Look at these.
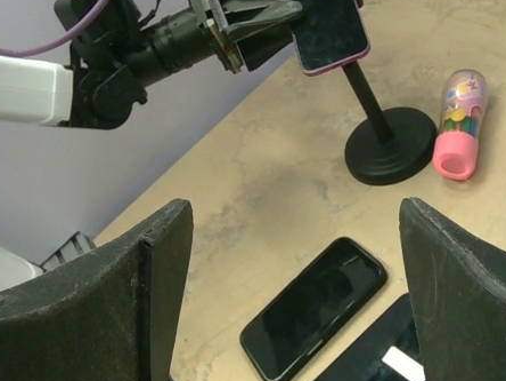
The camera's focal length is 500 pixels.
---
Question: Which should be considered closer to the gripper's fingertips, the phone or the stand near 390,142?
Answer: The phone

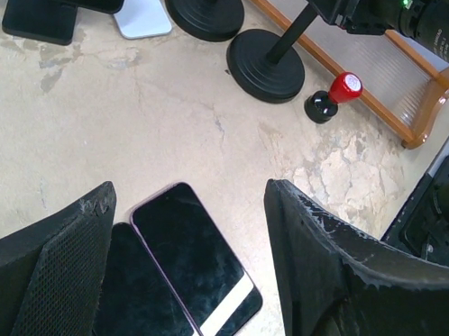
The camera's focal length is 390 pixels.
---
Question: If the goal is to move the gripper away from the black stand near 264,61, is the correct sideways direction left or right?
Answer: Left

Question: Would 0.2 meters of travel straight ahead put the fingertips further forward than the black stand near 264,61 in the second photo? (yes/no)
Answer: No

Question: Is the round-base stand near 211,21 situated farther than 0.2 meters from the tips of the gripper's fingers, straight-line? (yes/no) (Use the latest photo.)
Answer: Yes

